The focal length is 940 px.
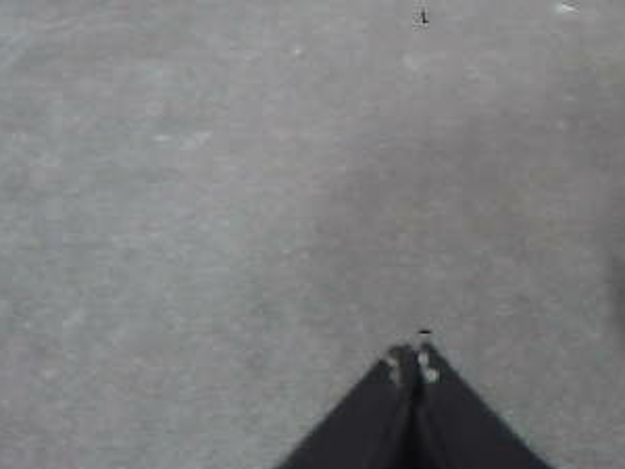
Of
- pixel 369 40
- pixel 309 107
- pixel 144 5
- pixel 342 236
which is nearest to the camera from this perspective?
pixel 342 236

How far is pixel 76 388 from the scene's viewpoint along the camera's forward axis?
29.4 centimetres

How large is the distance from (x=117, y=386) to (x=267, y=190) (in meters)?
0.108

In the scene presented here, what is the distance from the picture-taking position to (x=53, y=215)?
14.47 inches

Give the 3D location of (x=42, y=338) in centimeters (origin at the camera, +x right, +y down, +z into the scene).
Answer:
(-8.4, 3.3, 31.2)

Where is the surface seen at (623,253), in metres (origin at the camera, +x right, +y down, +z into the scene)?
(0.110, 0.007, 0.326)

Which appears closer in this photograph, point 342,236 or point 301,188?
point 342,236

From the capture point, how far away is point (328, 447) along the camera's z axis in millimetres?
101

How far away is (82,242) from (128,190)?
0.111ft

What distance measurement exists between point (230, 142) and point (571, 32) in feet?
0.629

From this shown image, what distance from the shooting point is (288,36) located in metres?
0.485

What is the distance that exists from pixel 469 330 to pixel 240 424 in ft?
0.255

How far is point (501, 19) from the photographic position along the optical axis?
48.9 centimetres

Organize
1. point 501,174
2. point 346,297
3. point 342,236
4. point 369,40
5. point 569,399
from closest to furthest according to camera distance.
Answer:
point 569,399 < point 346,297 < point 342,236 < point 501,174 < point 369,40

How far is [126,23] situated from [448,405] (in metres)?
0.433

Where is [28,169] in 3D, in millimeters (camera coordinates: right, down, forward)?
(-114, -26, 395)

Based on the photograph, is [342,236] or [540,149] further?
[540,149]

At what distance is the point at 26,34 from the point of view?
0.501 m

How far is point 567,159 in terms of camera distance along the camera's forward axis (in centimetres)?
37.7

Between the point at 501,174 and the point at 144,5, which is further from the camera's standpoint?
the point at 144,5

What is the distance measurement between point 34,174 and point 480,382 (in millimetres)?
206

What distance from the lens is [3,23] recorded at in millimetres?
515

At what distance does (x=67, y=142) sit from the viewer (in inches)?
16.16
